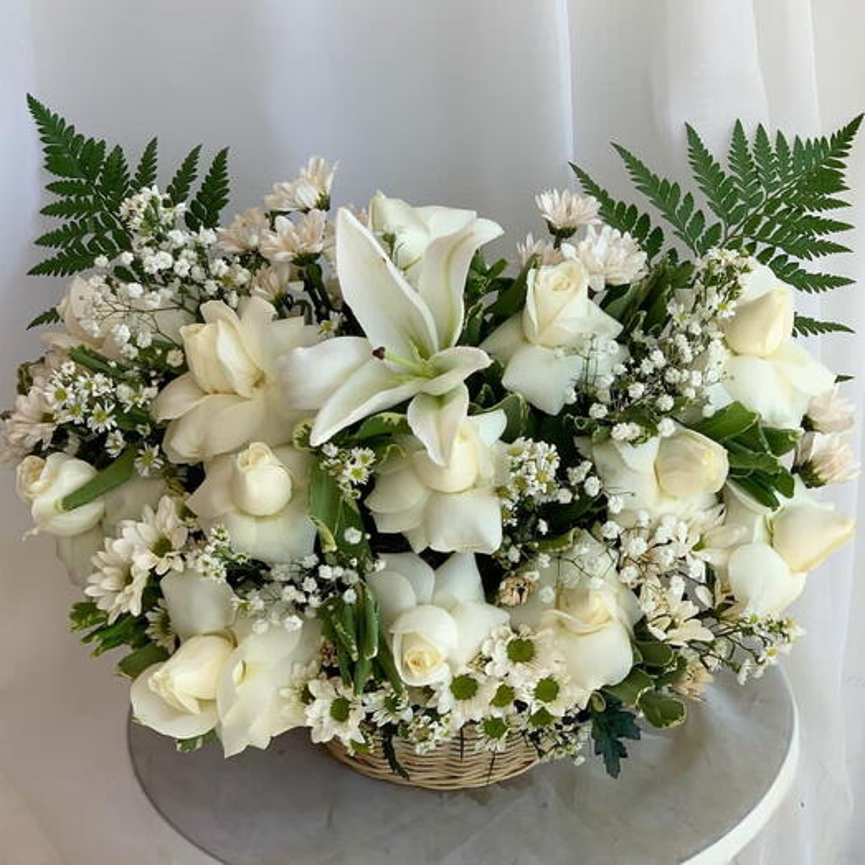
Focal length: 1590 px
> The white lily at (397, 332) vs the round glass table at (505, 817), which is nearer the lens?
That would be the white lily.
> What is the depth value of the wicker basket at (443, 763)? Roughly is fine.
That's 99 cm.
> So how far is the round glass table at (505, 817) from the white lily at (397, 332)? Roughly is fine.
That's roughly 34 cm.
